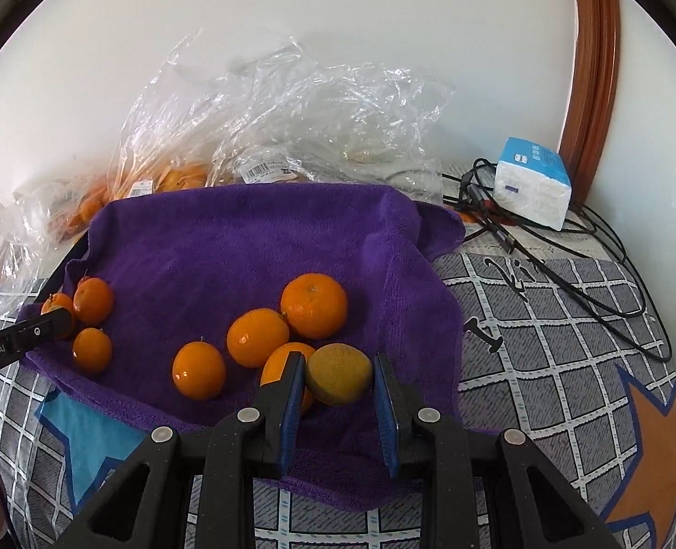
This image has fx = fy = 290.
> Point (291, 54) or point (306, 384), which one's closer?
Looks like point (306, 384).
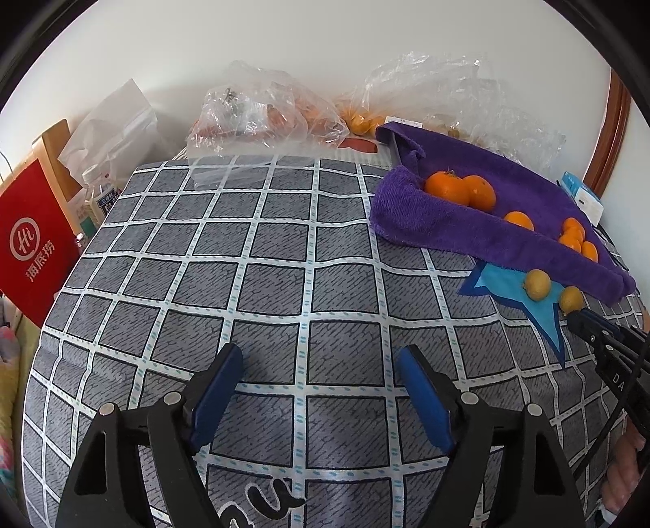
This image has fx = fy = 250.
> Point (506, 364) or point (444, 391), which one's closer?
Looks like point (444, 391).
